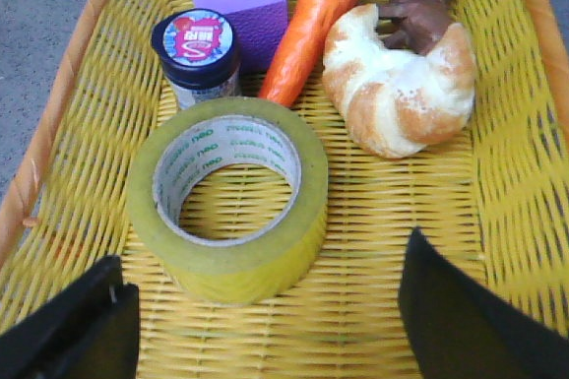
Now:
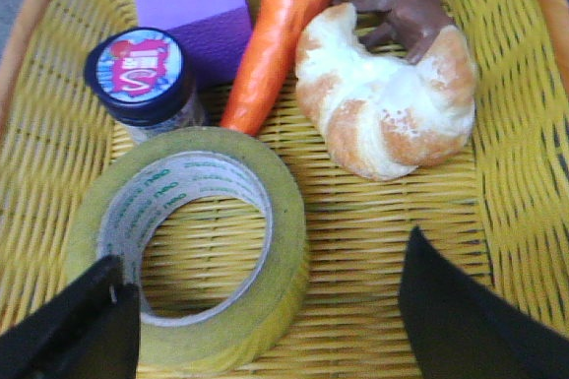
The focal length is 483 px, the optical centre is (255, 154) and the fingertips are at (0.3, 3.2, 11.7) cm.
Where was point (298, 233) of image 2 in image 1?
[321, 184]
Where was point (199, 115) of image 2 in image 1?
[238, 92]
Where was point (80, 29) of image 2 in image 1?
[137, 14]
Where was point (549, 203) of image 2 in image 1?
[532, 176]
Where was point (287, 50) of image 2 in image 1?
[318, 42]
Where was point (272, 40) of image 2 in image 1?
[305, 32]
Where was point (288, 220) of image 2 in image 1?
[314, 172]
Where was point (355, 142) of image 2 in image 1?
[373, 117]
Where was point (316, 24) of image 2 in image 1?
[344, 19]
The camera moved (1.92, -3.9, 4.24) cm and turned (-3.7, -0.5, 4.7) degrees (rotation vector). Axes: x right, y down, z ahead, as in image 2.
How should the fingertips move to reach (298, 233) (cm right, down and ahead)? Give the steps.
Same point in image 1: (321, 184)
Lens distortion: small
With the camera's turn undone = (321, 184) rotated by (3.7, 0.5, -4.7) degrees = (326, 147)
Parallax in y = 147 - 233 = -86 px
Pixels from centre = 147 - 154 = -7 px
Depth = (focal length · move down - pixels from centre · move ahead) / parallax = (483 · (-3.9) - (-7) · 4.24) / (-86) = (-1883.7 - (-29.68)) / (-86) = -1854.02 / (-86) = 21.6 cm
Right of the camera = (x - centre x) · depth / focal length = (298 - 255) · 21.6 / 483 = 1.9 cm
Down from the camera = (y - centre y) · depth / focal length = (233 - 154) · 21.6 / 483 = 3.5 cm
From the fingertips = (right, down, depth) - fingertips = (1.9, 3.5, 21.6) - (0.3, 3.2, 11.7) = (1.6, 0.3, 9.9) cm
Would the fingertips close on that exact spot? no
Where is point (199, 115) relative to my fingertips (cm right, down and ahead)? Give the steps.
Same point in image 1: (238, 92)
Lens distortion: small
With the camera's turn undone = (238, 92) rotated by (3.7, 0.5, -4.7) degrees = (236, 61)
Parallax in y = 61 - 115 = -54 px
Pixels from centre = 61 - 154 = -93 px
Depth = (focal length · move down - pixels from centre · move ahead) / parallax = (483 · (-3.9) - (-93) · 4.24) / (-54) = (-1883.7 - (-394.32)) / (-54) = -1489.38 / (-54) = 27.6 cm
Right of the camera = (x - centre x) · depth / focal length = (199 - 255) · 27.6 / 483 = -3.2 cm
Down from the camera = (y - centre y) · depth / focal length = (115 - 154) · 27.6 / 483 = -2.2 cm
From the fingertips = (right, down, depth) - fingertips = (-3.2, -2.2, 27.6) - (0.3, 3.2, 11.7) = (-3.5, -5.4, 15.9) cm
Would the fingertips close on that exact spot? no
